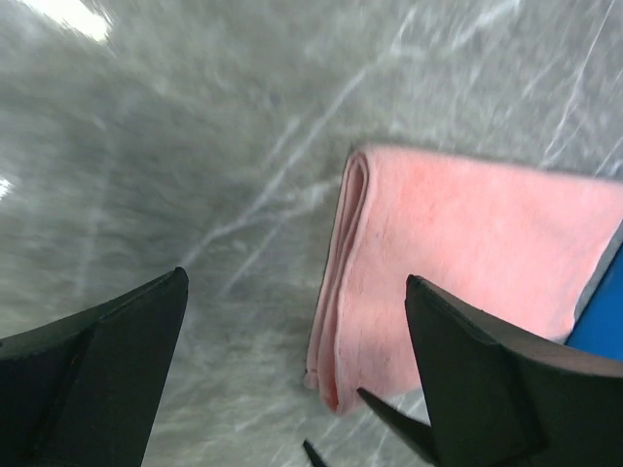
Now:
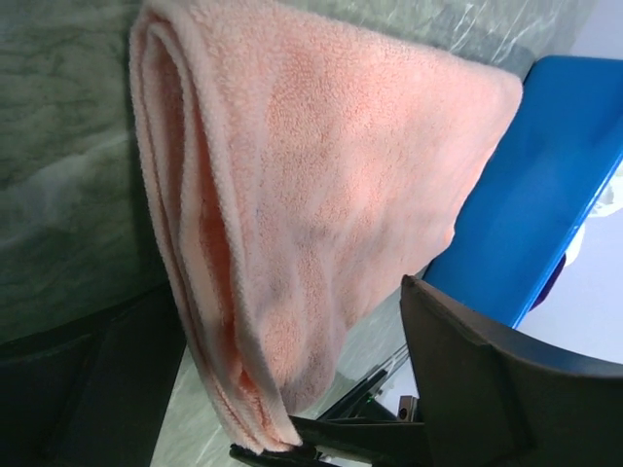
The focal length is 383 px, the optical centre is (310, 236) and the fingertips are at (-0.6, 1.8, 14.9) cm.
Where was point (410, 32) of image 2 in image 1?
[504, 151]
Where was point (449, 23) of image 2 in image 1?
[538, 147]
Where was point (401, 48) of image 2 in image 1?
[485, 166]
